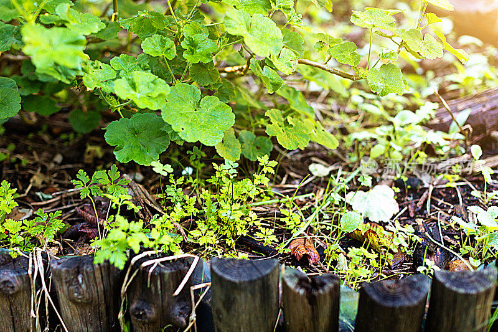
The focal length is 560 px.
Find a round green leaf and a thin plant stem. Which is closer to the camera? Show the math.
Round green leaf: at (54, 50), depth ≈ 51.4 cm
Thin plant stem: at (369, 49), depth ≈ 66.8 cm
Comparison: 51.4 < 66.8
Closer: round green leaf
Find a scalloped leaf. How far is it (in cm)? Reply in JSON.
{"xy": [197, 115], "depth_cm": 62.2}
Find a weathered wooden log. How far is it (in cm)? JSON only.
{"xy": [393, 304], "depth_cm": 51.5}
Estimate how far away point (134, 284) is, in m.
0.577
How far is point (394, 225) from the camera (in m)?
0.732
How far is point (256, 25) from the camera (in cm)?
59.2
